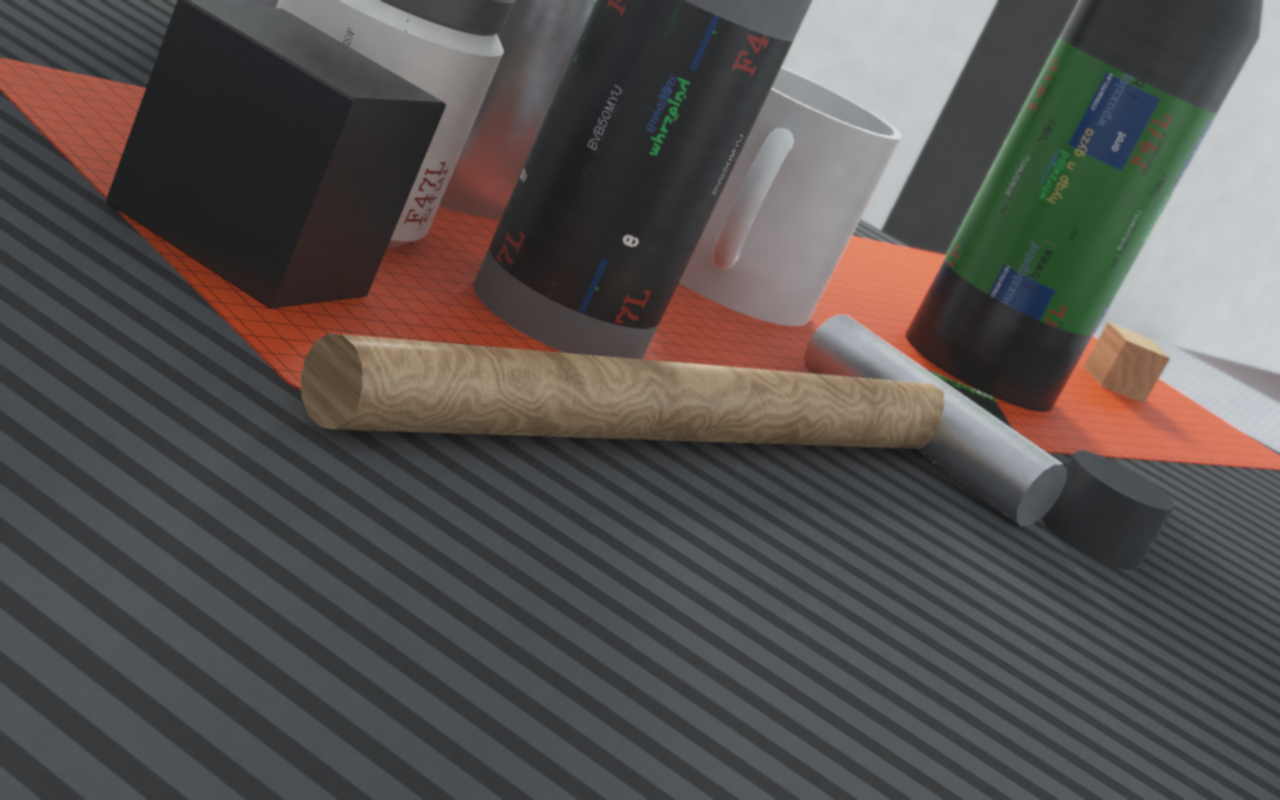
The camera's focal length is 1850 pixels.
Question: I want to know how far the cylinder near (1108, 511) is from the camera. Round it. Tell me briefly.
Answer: Depth: 0.67 meters.

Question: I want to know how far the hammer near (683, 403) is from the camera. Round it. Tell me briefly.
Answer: Depth: 0.56 meters.

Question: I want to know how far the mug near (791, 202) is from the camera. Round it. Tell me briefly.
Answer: Depth: 0.75 meters.

